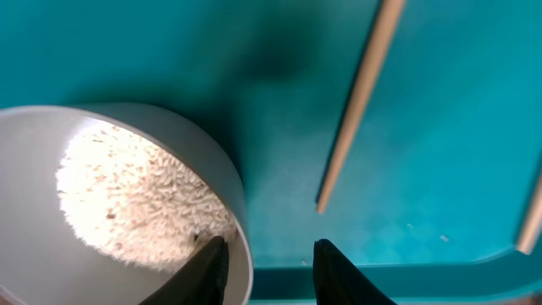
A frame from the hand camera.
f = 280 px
**What's the as-the-crow-flies distance from the pale bowl seen at (127, 186) to the point at (522, 88), in millimeters? Just the number.**
173

**Give me the range from the camera to the point at (492, 145). I need it in millimeters. Just the number.**
121

**Next: the point at (409, 201) or the wooden chopstick seen at (360, 93), which is closer to the camera?**
wooden chopstick seen at (360, 93)

**Report the depth value at the pale bowl seen at (127, 186). I need it in millimeters. Just the number.**
125

**Using depth, how far is the point at (493, 129) from the wooden chopstick seen at (360, 93), in millimeters? Just the number.**
61

**From the camera, how far is the point at (493, 129), in millimeters? Just the number.**
118

